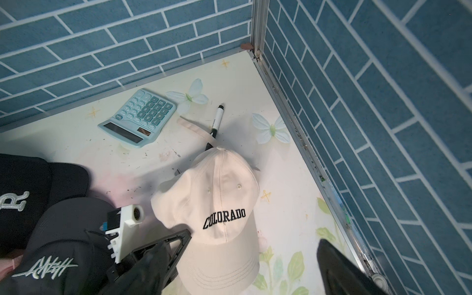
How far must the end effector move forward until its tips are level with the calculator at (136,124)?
About 33.4 centimeters, forward only.
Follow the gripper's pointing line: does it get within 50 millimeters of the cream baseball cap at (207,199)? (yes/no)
no
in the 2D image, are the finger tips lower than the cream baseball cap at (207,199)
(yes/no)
Yes.
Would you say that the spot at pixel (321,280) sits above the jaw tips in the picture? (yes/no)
No.
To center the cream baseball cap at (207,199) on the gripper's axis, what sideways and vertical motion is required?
Move 5.5 centimeters left and 10.8 centimeters down.
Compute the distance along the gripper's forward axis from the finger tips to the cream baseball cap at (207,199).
I'd say 16.1 centimeters.
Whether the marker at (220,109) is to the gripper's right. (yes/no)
no
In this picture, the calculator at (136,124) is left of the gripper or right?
For the calculator at (136,124), it's left.
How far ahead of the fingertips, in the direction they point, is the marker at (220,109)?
About 38.5 centimeters, forward only.
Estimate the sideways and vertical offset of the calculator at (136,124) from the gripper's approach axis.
Go 25.7 centimeters left and 3.7 centimeters down.
